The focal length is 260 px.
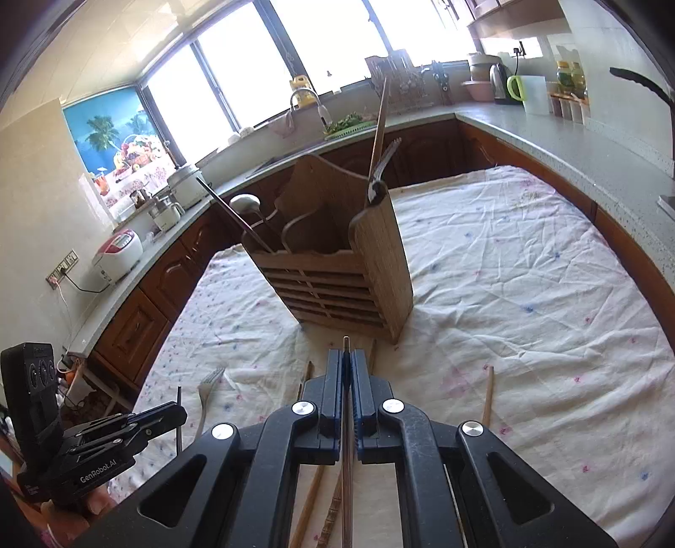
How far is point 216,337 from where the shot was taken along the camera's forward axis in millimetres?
380

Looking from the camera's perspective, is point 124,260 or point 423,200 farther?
point 124,260

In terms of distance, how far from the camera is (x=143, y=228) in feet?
4.44

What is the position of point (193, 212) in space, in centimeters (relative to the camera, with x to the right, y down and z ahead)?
(-89.5, -45.9, 131.8)

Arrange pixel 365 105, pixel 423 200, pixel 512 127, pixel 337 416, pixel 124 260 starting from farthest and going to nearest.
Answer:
pixel 365 105 → pixel 124 260 → pixel 512 127 → pixel 423 200 → pixel 337 416

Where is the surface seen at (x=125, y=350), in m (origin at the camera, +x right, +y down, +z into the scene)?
(-0.886, 0.246, 0.761)

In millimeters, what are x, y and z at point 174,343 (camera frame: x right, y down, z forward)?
(-324, 104, 418)

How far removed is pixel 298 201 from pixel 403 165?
3.402ft

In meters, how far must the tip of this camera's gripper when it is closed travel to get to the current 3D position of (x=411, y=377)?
0.12

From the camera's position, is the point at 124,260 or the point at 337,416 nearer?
the point at 337,416

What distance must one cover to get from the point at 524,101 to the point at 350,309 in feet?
3.32

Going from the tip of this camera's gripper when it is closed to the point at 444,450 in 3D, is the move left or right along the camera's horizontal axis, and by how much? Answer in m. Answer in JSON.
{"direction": "right", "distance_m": 0.029}

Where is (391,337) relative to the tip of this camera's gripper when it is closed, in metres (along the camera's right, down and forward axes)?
(0.047, 0.011, 0.122)

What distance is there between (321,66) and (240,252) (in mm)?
1604

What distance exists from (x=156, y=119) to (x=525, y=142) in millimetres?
2652

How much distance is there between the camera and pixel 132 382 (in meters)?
0.76

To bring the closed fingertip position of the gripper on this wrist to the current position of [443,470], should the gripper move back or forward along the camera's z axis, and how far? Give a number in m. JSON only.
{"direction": "back", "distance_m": 0.079}

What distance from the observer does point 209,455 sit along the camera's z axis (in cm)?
5.4

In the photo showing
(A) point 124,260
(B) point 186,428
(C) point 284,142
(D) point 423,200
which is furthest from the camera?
(C) point 284,142

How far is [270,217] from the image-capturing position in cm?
27.9

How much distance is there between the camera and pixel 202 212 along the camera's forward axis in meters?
1.29

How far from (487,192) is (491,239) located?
146mm

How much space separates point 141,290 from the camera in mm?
886

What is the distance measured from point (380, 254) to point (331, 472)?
0.620 ft

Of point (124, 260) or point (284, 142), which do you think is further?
point (284, 142)

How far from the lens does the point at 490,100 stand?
935 mm

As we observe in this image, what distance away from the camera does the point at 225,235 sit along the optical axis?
146.1cm
